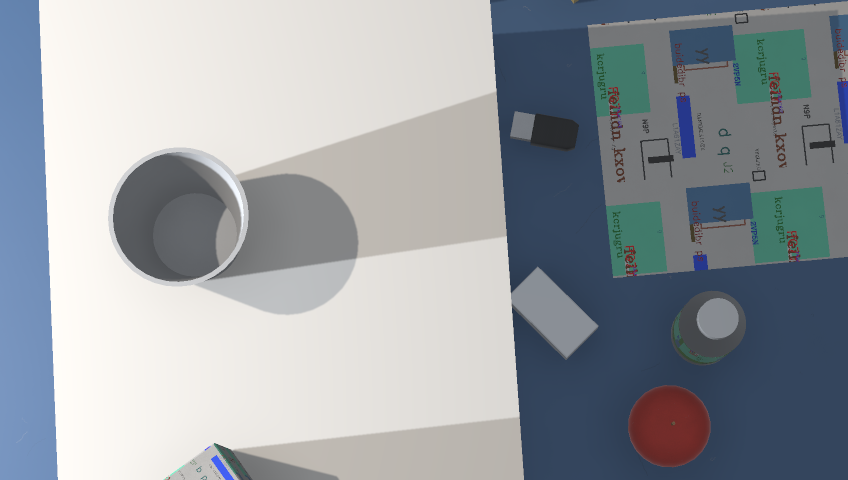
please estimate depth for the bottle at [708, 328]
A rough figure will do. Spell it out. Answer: one hundred sixty centimetres
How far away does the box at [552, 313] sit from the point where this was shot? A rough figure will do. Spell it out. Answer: one hundred seventy-one centimetres
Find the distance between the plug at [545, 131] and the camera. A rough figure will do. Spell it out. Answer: one hundred seventy-three centimetres
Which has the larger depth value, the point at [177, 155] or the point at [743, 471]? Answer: the point at [743, 471]
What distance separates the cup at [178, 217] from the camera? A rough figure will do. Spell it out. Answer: one hundred forty centimetres
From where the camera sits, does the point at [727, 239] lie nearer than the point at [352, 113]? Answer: no
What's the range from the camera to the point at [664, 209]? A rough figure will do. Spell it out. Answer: one hundred seventy-four centimetres
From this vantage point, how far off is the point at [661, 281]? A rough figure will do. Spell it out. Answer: one hundred seventy-three centimetres
